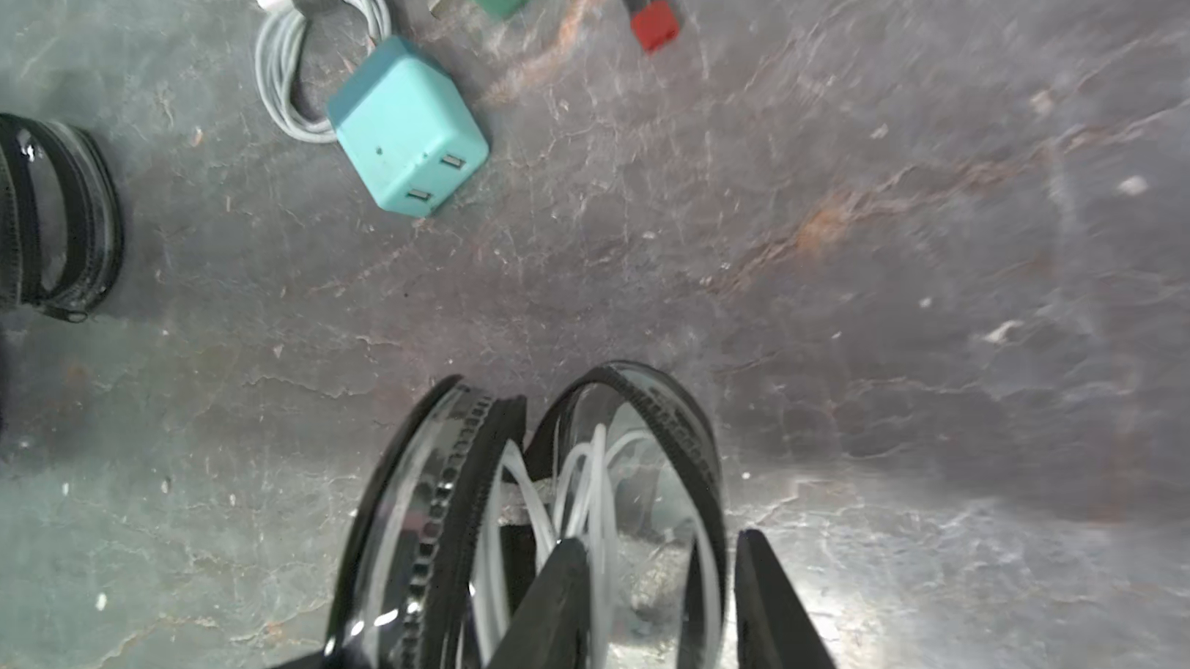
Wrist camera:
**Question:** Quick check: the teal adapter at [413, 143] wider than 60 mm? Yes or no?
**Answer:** No.

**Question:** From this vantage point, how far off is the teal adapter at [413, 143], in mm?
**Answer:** 168 mm.

